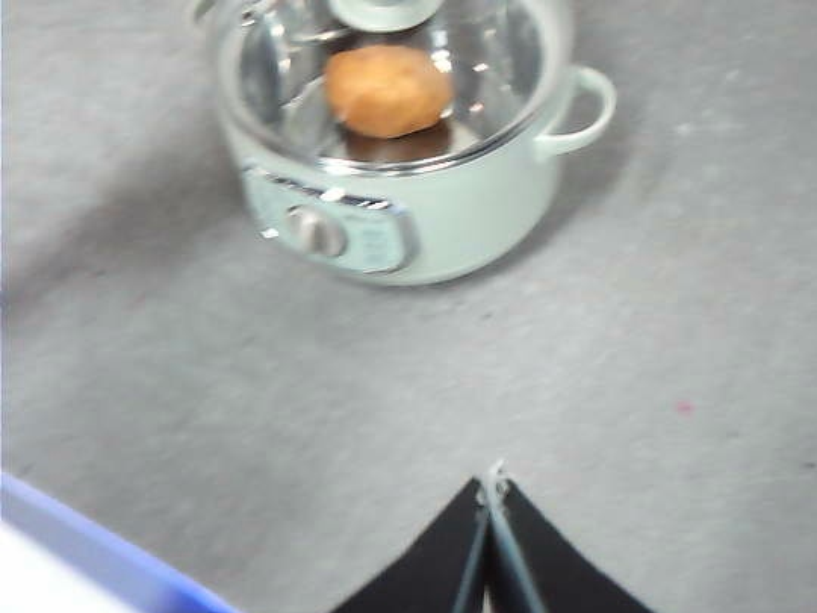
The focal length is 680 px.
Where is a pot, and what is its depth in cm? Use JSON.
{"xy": [453, 214], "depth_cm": 44.1}
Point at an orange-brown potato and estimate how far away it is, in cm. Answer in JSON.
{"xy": [389, 87], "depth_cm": 48.4}
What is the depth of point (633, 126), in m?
0.602
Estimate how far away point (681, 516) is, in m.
0.447
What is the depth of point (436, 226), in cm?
44.6
